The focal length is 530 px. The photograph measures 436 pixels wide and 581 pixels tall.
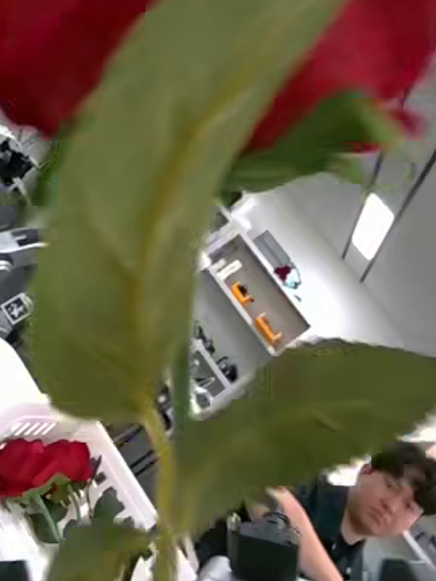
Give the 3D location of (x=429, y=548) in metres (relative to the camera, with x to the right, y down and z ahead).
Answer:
(2.197, 2.678, 5.361)

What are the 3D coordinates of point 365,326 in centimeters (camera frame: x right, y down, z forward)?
(160.4, 39.5, 577.7)

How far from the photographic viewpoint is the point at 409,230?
456.6cm

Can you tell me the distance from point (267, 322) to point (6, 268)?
4.068 meters

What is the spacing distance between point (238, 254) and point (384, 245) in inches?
65.71

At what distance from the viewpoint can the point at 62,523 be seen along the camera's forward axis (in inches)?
25.41

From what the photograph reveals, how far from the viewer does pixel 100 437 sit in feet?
2.544

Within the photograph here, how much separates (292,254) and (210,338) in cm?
132.2

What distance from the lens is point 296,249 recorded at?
19.791 feet

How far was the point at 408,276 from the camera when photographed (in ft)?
16.475

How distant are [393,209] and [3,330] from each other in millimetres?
3436

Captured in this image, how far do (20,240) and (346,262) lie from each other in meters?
4.491

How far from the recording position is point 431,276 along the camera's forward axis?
4.692m

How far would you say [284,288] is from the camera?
5.862 metres

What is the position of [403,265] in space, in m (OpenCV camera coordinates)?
(1.727, -0.228, 4.976)

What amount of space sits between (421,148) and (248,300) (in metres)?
2.647

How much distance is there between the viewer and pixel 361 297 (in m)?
5.854

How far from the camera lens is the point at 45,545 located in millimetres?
622
